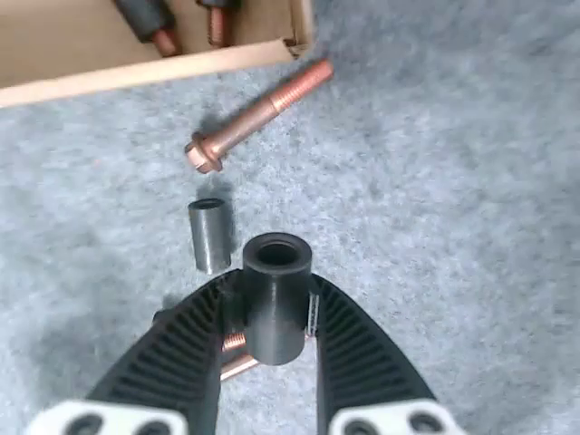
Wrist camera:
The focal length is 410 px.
whether the black sleeve seen at (x=274, y=313) is farther from the viewer than the copper bolt seen at (x=258, y=117)
no
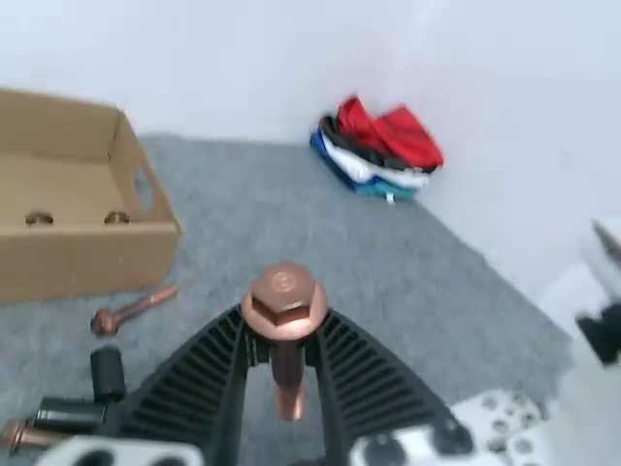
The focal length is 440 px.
whether the bolt seen at (x=282, y=296) is farther from the viewer than the point at (x=329, y=283)
no
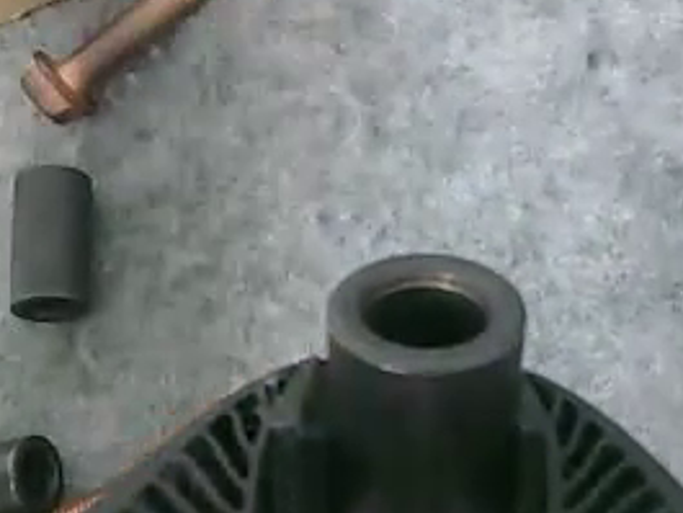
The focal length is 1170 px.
whether the point at (x=42, y=406) is farther from the viewer than the black sleeve seen at (x=426, y=503)
yes
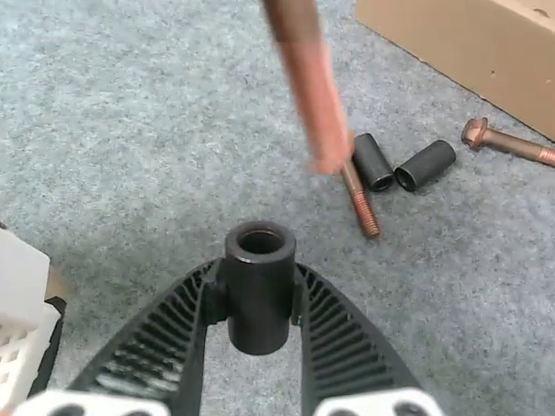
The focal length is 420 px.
whether the sleeve seen at (x=259, y=309) is farther from the viewer than the point at (x=398, y=296)
no
